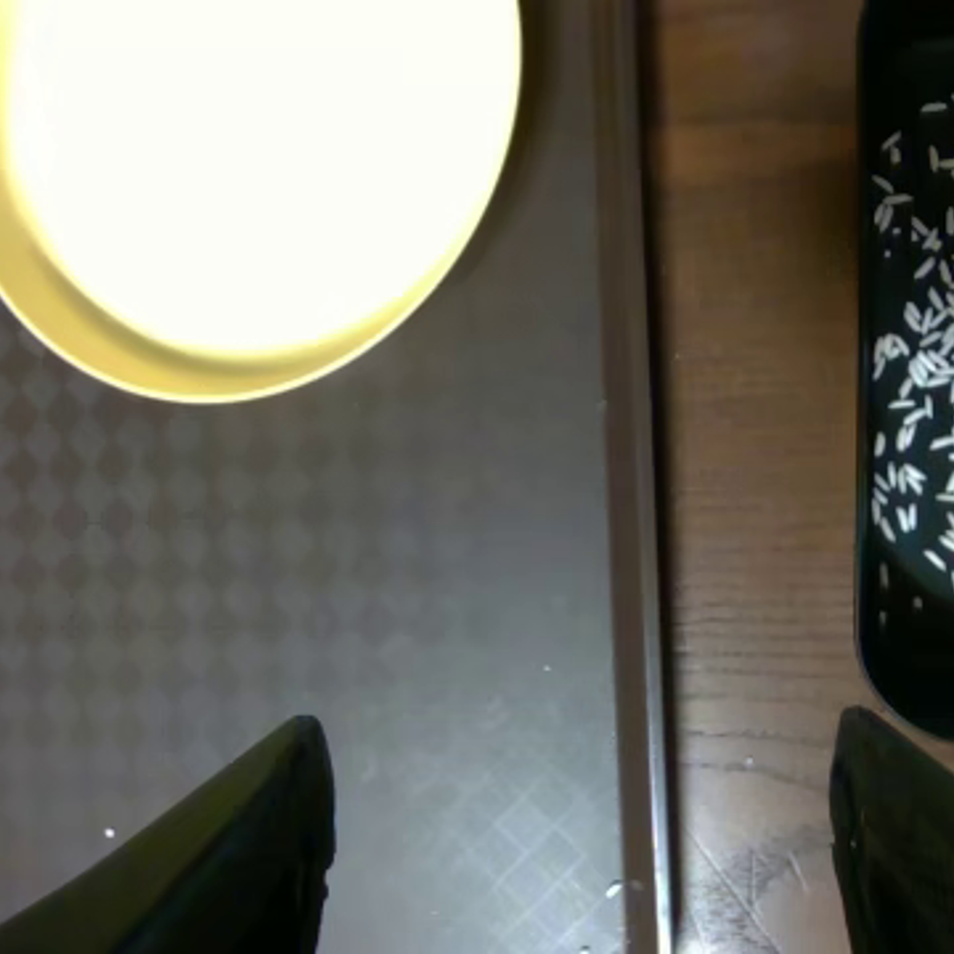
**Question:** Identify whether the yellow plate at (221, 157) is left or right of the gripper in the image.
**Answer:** Left

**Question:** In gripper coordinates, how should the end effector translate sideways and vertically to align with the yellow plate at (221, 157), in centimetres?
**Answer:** 10.7 cm left, 5.0 cm up

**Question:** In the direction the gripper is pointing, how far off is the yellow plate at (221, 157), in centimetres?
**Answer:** 20.8 cm

